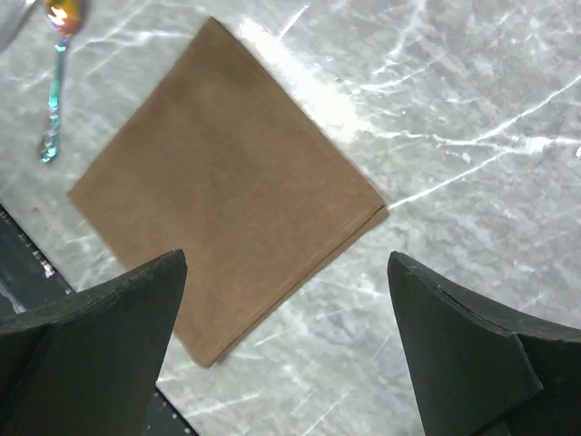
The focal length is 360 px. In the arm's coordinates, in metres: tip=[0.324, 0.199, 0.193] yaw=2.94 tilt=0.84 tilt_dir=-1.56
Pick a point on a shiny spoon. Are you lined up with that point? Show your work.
Shiny spoon: pixel (64, 15)
Going straight down, the gripper lands at: (340, 223)
Error right in the picture ≈ -0.283 m
Error up in the picture ≈ 0.211 m
Picture right, in the arm's axes = (cos(yaw), sin(yaw)) = (cos(2.94), sin(2.94)) = (-0.980, 0.200)
Picture up, in the arm's axes = (-sin(yaw), cos(yaw)) = (-0.200, -0.980)
Move = error right × picture right + error up × picture up = -0.283 × (-0.980, 0.200) + 0.211 × (-0.200, -0.980) = (0.235, -0.263) m
Target = tip + move = (0.324, 0.199) + (0.235, -0.263) = (0.559, -0.064) m
Distance to move = √(0.235² + (-0.263)²) = 0.353 m
Lined up (within 0.02 m)? 0.353 ≥ 0.02, so no
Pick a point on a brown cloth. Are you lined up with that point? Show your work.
Brown cloth: pixel (219, 172)
Going straight down, the gripper lands at: (340, 223)
Error right in the picture ≈ -0.117 m
Error up in the picture ≈ 0.049 m
Picture right, in the arm's axes = (cos(yaw), sin(yaw)) = (cos(2.94), sin(2.94)) = (-0.980, 0.200)
Picture up, in the arm's axes = (-sin(yaw), cos(yaw)) = (-0.200, -0.980)
Move = error right × picture right + error up × picture up = -0.117 × (-0.980, 0.200) + 0.049 × (-0.200, -0.980) = (0.105, -0.071) m
Target = tip + move = (0.324, 0.199) + (0.105, -0.071) = (0.429, 0.128) m
Distance to move = √(0.105² + (-0.071)²) = 0.127 m
Lined up (within 0.02 m)? 0.127 ≥ 0.02, so no
